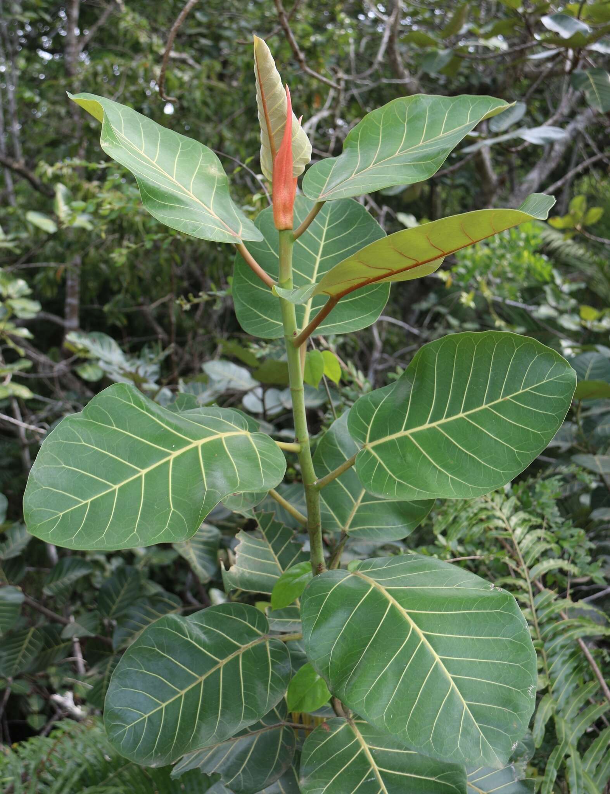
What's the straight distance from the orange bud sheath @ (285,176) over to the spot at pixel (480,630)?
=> 400 millimetres
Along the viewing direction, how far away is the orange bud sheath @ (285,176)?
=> 633 millimetres
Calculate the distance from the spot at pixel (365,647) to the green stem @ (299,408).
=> 214 millimetres
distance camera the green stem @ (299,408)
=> 681 millimetres
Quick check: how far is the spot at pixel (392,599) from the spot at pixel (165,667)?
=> 220 millimetres
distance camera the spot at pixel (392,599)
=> 611 millimetres
